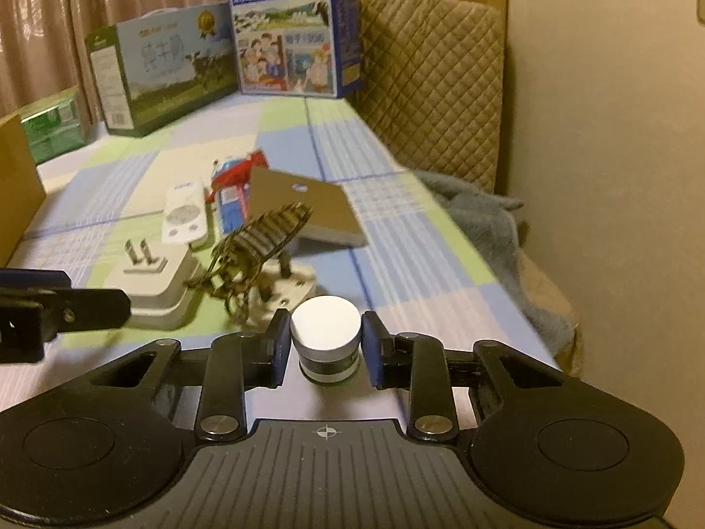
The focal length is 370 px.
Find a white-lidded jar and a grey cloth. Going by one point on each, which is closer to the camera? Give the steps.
White-lidded jar: at (325, 324), depth ~ 13.2 cm
Grey cloth: at (482, 216), depth ~ 66.3 cm
Compare the depths: 13.2 < 66.3
Closer: white-lidded jar
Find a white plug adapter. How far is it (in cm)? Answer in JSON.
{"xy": [154, 278], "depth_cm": 21.7}
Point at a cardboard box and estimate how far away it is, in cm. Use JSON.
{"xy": [295, 13], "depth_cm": 53.9}
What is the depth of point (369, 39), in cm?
65.0
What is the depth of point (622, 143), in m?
0.491
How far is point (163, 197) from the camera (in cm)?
36.8
